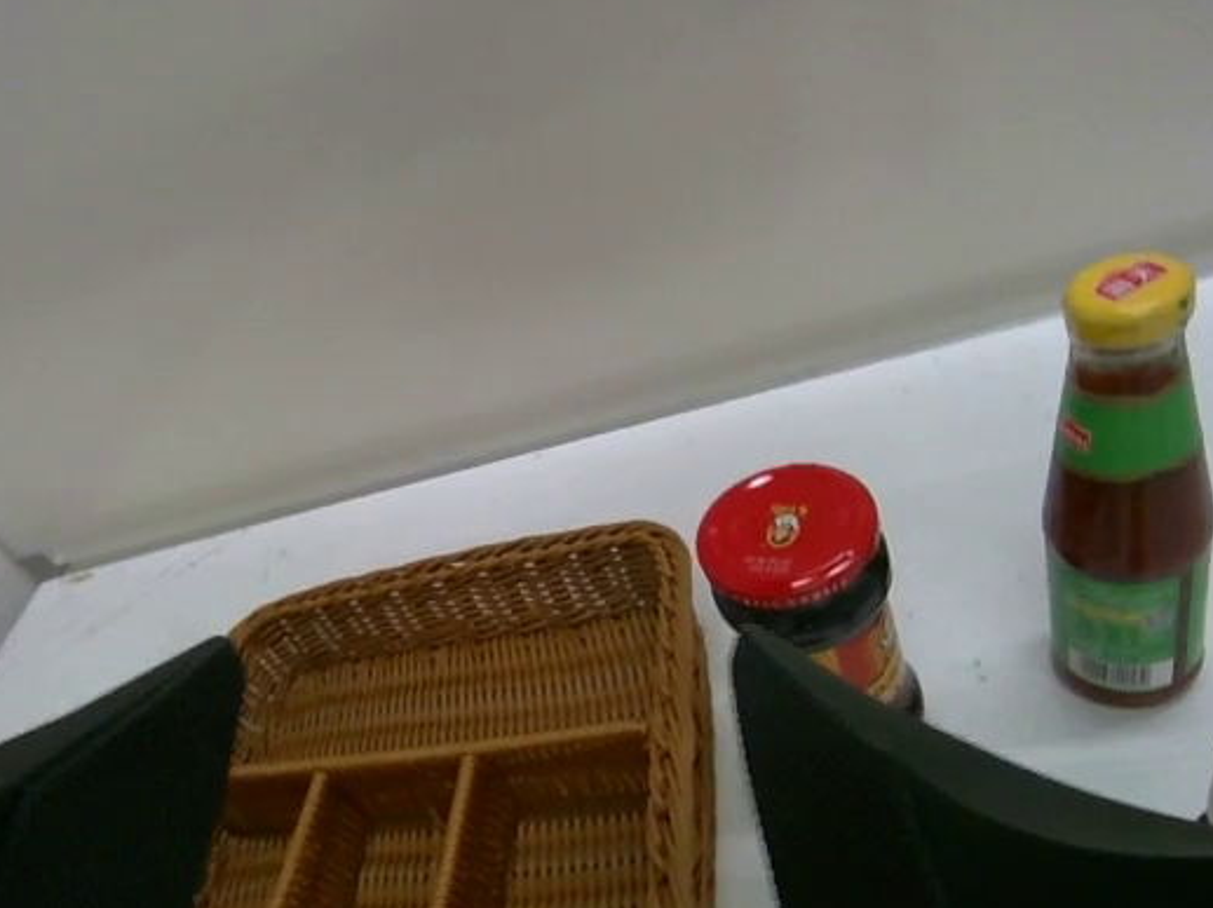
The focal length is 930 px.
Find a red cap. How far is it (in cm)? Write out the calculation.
Location: (789, 536)
Edge pixels: (698, 536), (878, 536)
Apparent size = 878 - 698 = 180 px
Physical size ≈ 6.4 cm
Depth = focal length * physical size / apparent size = 930 * 6.4 / 180 = 33.1 cm
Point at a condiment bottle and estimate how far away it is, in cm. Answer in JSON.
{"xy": [1129, 507], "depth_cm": 30.3}
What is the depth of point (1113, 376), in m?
0.278
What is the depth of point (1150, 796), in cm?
34.6
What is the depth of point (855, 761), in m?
0.095
